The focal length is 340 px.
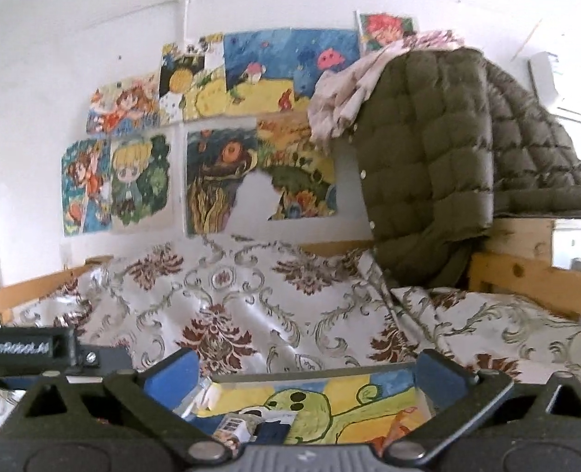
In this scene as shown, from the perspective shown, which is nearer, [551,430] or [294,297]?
[551,430]

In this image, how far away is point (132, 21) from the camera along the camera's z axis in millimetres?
1172

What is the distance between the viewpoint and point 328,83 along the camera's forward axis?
1.051 metres

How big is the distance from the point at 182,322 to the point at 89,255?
787mm

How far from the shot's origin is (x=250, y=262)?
82.3cm

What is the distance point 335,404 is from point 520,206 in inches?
21.34

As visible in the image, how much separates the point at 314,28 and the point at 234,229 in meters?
0.852

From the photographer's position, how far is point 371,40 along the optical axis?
117.6 cm

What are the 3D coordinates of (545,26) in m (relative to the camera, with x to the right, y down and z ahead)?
(1.327, -1.182, 1.180)

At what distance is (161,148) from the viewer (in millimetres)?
1186

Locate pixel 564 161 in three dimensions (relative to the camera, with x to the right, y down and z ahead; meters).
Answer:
(0.648, -0.200, 0.610)

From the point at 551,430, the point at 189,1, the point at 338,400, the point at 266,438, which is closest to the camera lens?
the point at 551,430

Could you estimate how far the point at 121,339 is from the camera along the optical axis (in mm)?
618

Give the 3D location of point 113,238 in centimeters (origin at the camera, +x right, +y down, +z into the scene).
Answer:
(-68.3, -0.2, 119.2)

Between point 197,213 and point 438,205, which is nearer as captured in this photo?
point 438,205

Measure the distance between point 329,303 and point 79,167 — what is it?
1147 mm

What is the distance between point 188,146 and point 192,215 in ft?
0.844

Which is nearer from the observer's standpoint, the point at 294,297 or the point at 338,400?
the point at 338,400

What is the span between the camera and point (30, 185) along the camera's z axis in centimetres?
118.9

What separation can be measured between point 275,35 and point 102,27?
2.676 feet

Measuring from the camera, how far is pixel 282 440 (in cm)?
38.5

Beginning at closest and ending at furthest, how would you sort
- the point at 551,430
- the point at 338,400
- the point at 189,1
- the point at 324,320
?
the point at 551,430 → the point at 338,400 → the point at 324,320 → the point at 189,1

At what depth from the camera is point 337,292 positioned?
73.8 cm
